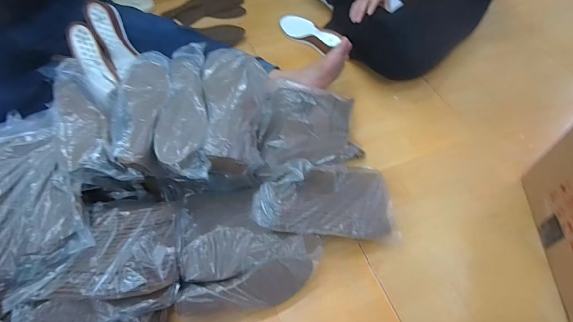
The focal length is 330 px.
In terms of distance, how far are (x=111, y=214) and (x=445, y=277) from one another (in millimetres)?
616

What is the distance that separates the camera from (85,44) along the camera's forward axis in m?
0.846

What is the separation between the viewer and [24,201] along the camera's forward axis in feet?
1.752

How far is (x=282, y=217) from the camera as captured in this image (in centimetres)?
57.5

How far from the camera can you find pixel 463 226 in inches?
27.28

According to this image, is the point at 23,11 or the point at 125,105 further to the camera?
the point at 23,11

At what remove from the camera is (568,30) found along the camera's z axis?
1.137 metres

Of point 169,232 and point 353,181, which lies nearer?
point 169,232

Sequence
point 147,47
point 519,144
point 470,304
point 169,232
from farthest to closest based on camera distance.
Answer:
1. point 147,47
2. point 519,144
3. point 470,304
4. point 169,232

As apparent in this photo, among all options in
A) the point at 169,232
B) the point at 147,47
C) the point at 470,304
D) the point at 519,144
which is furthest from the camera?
the point at 147,47

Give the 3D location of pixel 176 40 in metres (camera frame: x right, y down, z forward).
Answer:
(-0.306, -0.335, 0.924)

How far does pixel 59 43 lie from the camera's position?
3.063ft

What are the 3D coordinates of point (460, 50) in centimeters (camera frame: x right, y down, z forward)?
(51.3, -32.8, 98.4)

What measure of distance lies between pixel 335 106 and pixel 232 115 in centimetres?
29.7

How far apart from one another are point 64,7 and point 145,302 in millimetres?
898

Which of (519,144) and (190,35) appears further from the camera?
(190,35)

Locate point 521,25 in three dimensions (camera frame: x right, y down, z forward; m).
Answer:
(0.716, -0.413, 1.014)

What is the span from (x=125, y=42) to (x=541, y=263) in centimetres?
106.2

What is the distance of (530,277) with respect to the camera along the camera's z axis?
631 millimetres

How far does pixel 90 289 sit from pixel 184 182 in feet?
0.810

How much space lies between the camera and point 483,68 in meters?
0.971

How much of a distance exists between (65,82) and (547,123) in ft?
3.595

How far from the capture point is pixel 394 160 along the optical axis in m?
0.790
